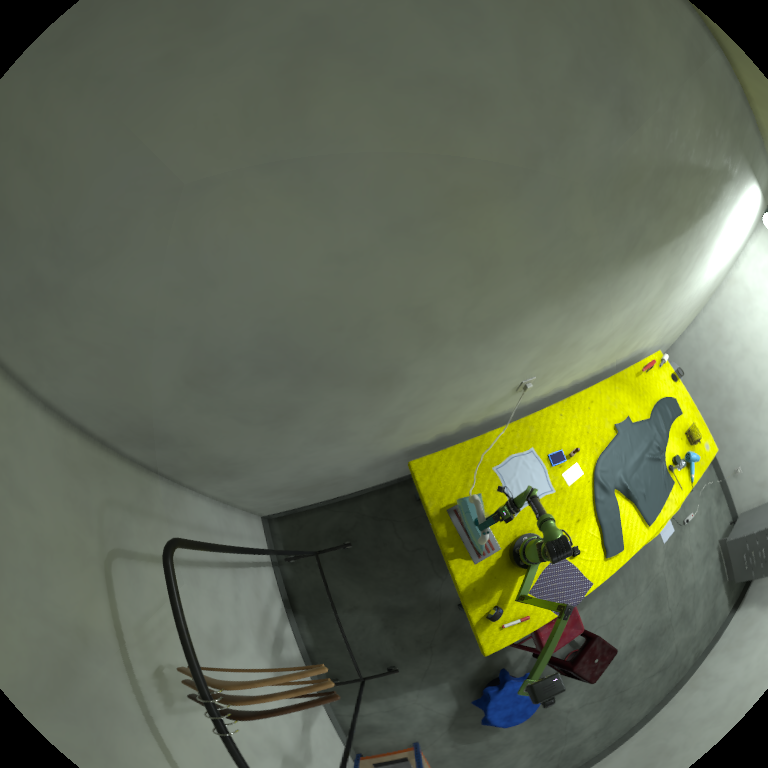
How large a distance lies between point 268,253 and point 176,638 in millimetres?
1140

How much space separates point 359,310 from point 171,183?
42.2 centimetres

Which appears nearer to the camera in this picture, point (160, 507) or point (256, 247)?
point (256, 247)

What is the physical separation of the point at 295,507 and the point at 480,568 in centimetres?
123.4

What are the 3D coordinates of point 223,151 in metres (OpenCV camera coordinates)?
(-0.205, -0.298, 0.255)

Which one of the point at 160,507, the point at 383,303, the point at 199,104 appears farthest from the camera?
the point at 160,507

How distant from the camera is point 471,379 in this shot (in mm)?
1028

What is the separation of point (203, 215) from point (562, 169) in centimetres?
64.6

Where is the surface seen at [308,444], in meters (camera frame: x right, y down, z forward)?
(-0.273, 0.219, 1.030)

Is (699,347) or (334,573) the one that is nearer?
(334,573)

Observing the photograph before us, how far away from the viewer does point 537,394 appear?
58.35 inches

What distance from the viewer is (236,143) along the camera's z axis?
0.254 metres

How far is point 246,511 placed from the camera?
5.129ft

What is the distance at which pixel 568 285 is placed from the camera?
73.6 centimetres

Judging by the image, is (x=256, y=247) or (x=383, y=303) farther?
(x=383, y=303)

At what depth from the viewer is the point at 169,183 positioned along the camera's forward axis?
0.833 ft

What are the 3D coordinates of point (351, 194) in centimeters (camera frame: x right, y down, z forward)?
(-4.9, -28.3, 37.7)

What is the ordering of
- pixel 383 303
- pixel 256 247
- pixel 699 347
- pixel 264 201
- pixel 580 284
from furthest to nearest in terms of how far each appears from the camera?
pixel 699 347
pixel 580 284
pixel 383 303
pixel 256 247
pixel 264 201

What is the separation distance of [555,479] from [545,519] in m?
0.613

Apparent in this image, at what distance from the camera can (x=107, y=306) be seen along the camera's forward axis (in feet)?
1.116

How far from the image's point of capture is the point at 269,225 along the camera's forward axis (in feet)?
1.227

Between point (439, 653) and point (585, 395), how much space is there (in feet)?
6.249

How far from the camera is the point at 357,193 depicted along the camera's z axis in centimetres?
37.8
